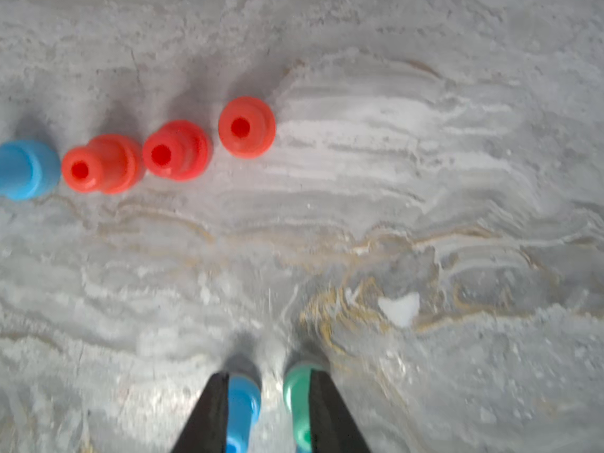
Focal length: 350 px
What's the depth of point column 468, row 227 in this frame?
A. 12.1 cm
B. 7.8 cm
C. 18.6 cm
C.
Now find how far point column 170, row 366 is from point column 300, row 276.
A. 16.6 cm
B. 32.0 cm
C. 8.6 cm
C.
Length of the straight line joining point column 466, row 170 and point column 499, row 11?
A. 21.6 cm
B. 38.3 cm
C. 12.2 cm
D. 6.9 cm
D.
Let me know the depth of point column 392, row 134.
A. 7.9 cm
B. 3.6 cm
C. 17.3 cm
C.
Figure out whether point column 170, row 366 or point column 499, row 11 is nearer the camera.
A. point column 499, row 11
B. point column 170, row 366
A.
